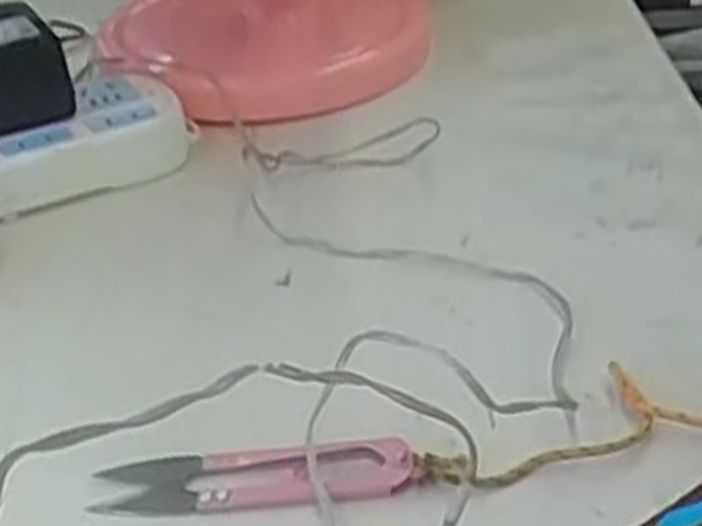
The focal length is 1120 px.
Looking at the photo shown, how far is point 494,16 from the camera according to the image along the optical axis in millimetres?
653

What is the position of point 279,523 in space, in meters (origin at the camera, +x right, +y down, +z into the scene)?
(-0.022, 0.081, 0.354)

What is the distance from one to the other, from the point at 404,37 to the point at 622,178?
18.0 centimetres

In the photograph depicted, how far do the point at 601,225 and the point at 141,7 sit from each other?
28.9 centimetres

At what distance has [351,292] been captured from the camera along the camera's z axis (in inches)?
18.20

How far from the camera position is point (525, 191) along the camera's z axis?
1.666ft

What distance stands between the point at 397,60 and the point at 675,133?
160 millimetres

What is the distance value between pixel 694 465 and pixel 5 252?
0.305 m

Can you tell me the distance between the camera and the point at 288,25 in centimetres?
68.8

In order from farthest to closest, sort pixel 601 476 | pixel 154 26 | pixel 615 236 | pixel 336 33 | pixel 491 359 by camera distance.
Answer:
pixel 336 33
pixel 154 26
pixel 615 236
pixel 491 359
pixel 601 476

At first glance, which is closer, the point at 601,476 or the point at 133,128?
the point at 601,476

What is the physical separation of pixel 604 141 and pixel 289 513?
267mm

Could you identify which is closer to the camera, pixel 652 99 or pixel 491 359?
pixel 491 359

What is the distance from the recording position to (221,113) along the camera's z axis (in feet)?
1.906

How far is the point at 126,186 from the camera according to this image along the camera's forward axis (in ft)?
1.790

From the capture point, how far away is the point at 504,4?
26.29 inches

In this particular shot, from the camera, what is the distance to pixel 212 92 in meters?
0.585

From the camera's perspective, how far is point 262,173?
53.8 cm

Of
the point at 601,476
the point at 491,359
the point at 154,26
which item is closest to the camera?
the point at 601,476

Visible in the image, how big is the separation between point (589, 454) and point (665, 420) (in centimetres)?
3.0

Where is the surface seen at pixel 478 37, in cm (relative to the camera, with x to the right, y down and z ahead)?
(7.5, -13.3, 65.6)

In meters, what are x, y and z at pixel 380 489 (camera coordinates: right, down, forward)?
(0.009, 0.072, 0.362)

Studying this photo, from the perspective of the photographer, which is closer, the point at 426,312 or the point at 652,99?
the point at 426,312
